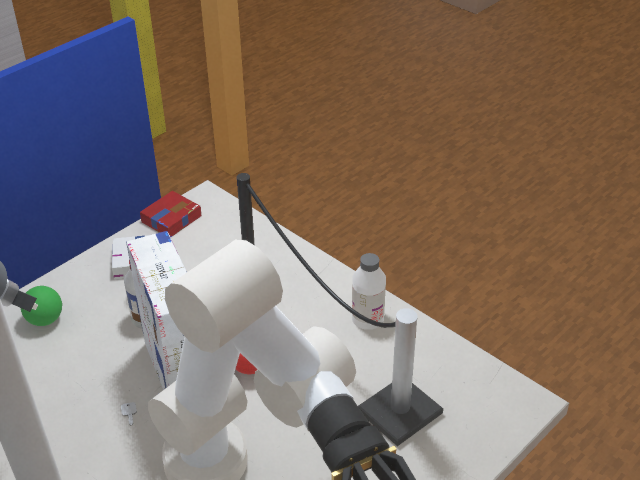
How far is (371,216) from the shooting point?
2.748 m

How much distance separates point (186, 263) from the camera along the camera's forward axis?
5.566ft

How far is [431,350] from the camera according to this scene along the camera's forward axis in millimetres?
1530

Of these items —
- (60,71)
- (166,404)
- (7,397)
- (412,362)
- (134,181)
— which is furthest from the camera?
(134,181)

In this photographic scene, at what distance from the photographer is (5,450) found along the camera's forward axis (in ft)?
3.380

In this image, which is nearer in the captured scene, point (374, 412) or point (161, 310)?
point (161, 310)

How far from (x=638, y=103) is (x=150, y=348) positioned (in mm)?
2260

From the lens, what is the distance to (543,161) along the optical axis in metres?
2.947

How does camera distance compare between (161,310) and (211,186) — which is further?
(211,186)

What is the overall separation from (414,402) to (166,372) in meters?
0.372

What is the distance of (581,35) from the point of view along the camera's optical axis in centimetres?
355.9

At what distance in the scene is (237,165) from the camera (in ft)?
9.504

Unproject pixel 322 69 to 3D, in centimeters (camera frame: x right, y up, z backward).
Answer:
(0.9, 60.8, -338.7)

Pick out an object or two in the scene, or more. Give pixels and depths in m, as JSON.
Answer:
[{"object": "box", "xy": [171, 213], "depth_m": 1.764}]

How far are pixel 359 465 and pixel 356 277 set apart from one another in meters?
0.452

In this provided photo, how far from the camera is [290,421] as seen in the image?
1.219 m

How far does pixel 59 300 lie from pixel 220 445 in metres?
0.429

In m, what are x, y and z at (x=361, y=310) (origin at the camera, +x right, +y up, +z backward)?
(0.067, -0.114, -1.542)
